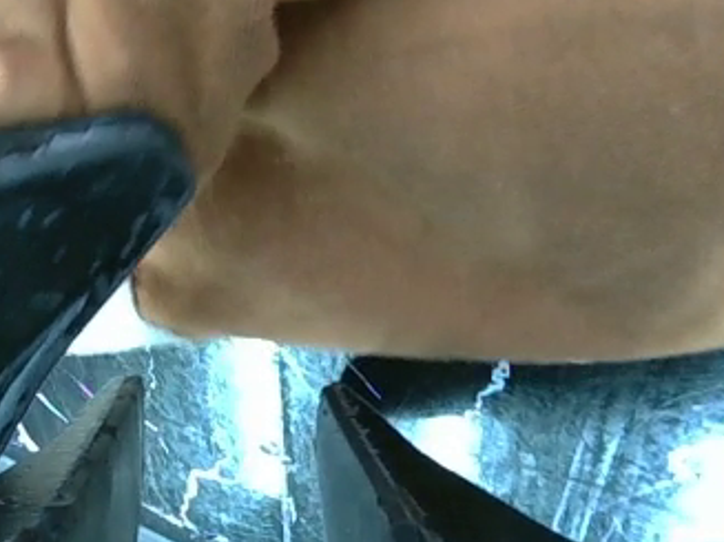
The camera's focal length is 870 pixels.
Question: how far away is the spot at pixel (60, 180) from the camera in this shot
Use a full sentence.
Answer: In this image, the depth of the spot at pixel (60, 180) is roughly 3.2 inches.

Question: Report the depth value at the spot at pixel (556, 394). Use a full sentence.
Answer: The spot at pixel (556, 394) sits 5.1 inches from the camera.

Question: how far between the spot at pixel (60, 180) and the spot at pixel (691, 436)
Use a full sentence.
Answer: The 3D distance between the spot at pixel (60, 180) and the spot at pixel (691, 436) comes to 3.5 inches.

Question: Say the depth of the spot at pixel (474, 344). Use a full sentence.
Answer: The scene depth at the spot at pixel (474, 344) is 4.5 inches.

